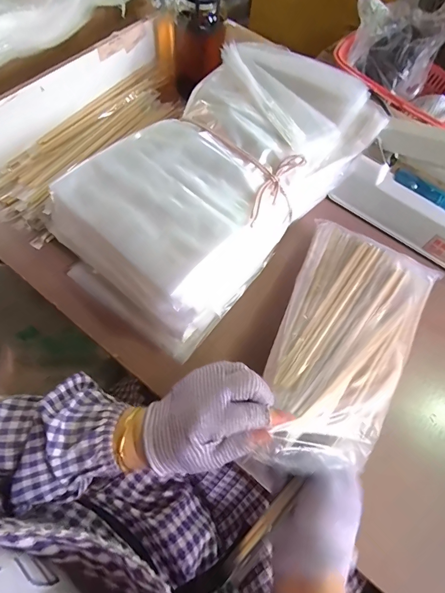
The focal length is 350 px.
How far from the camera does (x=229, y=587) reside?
1.274 ft

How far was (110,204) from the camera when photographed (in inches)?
16.36

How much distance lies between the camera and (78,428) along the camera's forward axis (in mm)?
302

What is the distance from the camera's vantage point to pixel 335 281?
0.432 meters

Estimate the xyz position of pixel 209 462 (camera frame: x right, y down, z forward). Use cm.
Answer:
(-1.1, 13.4, 28.3)

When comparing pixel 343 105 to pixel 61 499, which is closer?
pixel 61 499

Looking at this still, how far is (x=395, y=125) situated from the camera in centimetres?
45.0

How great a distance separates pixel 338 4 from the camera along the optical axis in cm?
93.7

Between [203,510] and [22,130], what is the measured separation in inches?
22.93

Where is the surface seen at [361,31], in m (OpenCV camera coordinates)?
(0.219, -0.416, 0.548)

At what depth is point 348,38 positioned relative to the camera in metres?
0.544

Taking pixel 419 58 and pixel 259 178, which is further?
pixel 419 58

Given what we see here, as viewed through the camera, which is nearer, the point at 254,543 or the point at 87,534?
the point at 87,534

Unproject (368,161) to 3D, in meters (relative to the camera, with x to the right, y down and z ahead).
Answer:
(0.210, -0.195, 0.502)

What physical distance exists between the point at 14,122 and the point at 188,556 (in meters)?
0.600

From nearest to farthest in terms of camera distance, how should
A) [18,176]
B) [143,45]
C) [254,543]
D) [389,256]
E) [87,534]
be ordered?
1. [87,534]
2. [254,543]
3. [389,256]
4. [18,176]
5. [143,45]

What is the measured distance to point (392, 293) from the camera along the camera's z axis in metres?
0.418

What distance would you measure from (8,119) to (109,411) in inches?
17.10

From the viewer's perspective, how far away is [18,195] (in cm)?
49.8

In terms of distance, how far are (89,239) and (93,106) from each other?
29.2 cm

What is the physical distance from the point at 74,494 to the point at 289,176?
42.6 cm

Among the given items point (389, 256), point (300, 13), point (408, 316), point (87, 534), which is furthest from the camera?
point (300, 13)

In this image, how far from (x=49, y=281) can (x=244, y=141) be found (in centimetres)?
31.6
